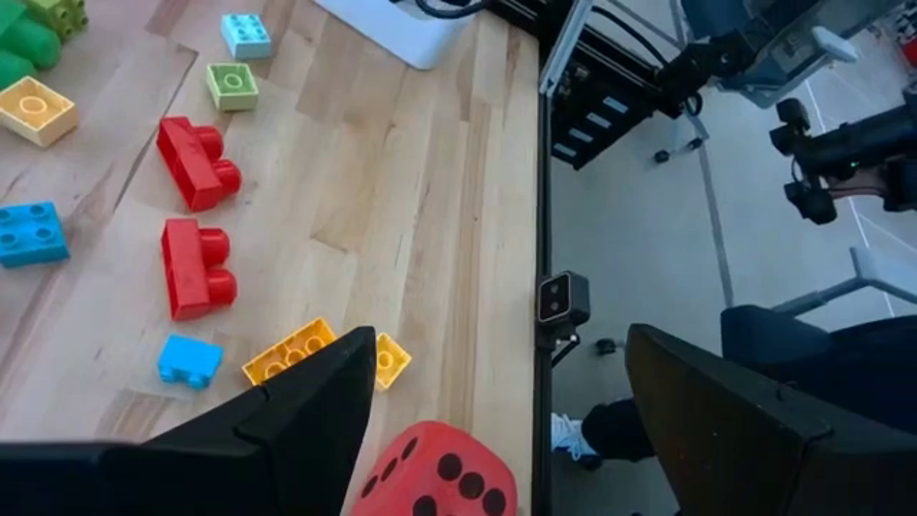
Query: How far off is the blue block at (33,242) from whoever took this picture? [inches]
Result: about 10.9 inches
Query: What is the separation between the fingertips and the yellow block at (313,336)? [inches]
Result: about 10.2 inches
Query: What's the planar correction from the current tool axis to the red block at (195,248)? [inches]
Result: left by 7.5 inches; down by 1.6 inches
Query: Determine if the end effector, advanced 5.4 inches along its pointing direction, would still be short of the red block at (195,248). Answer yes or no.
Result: yes
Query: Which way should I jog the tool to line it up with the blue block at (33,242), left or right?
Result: left
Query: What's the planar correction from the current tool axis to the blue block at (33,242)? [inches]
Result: left by 10.6 inches; down by 1.1 inches
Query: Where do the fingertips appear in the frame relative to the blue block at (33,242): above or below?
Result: below
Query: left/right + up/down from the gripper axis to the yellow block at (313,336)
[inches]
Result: left by 4.7 inches; down by 4.3 inches
